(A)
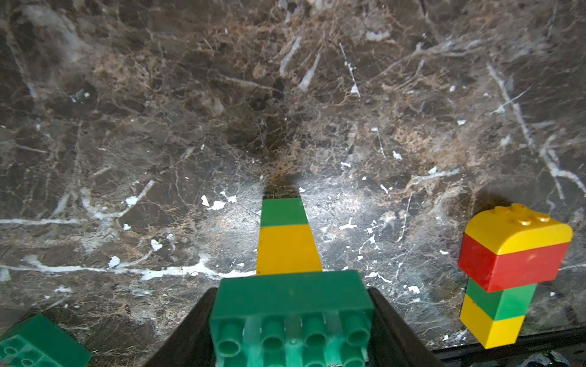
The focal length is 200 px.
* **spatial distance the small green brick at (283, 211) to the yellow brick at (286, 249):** 4 centimetres.
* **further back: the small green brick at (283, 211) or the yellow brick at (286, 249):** The small green brick.
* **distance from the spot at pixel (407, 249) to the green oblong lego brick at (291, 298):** 16 centimetres.
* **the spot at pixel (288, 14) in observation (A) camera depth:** 13 centimetres.
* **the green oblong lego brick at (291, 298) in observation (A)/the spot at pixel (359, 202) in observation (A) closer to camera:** The green oblong lego brick at (291, 298) in observation (A).
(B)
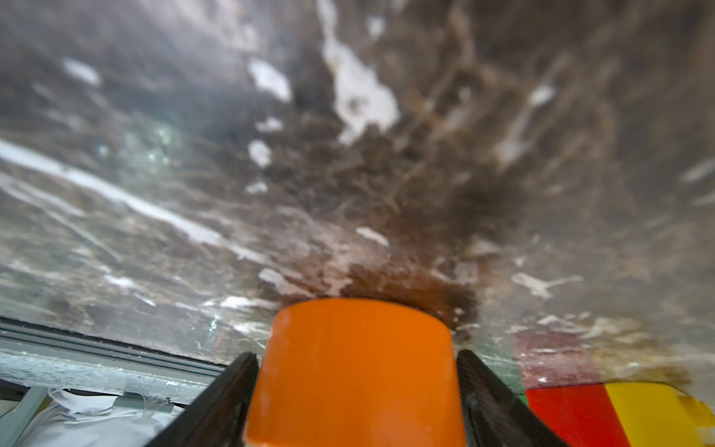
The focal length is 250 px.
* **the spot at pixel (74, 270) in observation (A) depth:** 17 centimetres.
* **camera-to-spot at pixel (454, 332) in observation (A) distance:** 25 centimetres.
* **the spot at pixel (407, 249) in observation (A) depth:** 20 centimetres.
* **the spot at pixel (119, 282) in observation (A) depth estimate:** 18 centimetres.
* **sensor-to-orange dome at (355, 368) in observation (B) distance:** 6 centimetres.
